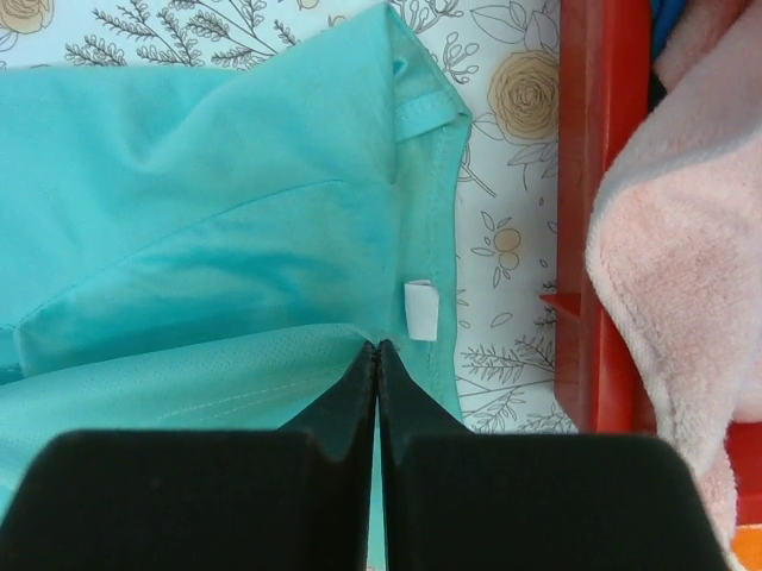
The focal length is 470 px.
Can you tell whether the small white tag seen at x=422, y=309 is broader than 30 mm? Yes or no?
no
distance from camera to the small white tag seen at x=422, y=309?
21.9 cm
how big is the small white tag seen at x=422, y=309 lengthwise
2.9 cm
